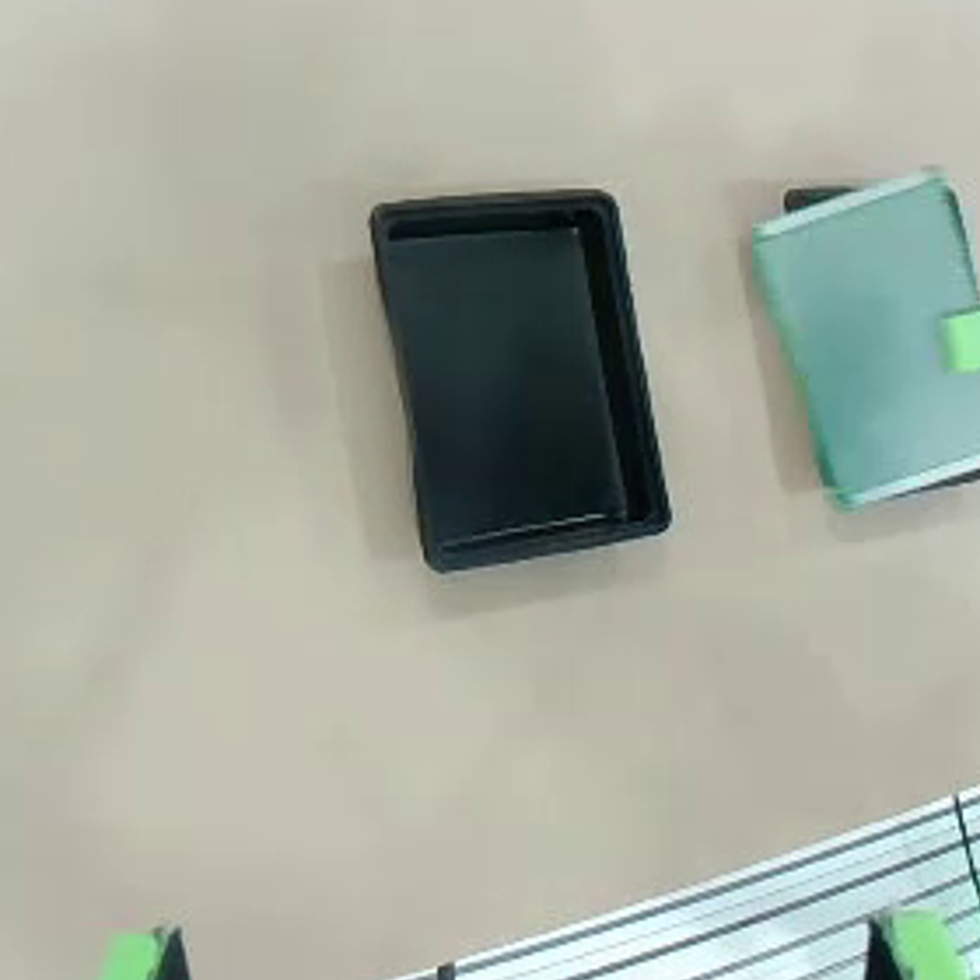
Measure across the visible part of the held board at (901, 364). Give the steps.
Actual size ≈ 18.7 cm
Edge pixels: (843, 191), (941, 483)
Apparent size = √((941 − 843)² + (483 − 191)²) = 308 px
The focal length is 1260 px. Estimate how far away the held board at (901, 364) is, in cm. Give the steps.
Depth = focal length × actual size ÷ apparent size = 1260 × 18.7 ÷ 308 = 76.5 cm
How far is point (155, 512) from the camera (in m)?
0.597
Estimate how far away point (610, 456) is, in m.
0.690
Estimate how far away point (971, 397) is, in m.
0.750
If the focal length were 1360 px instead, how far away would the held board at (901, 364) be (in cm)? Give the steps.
Depth = focal length × actual size ÷ apparent size = 1360 × 18.7 ÷ 308 = 82.6 cm
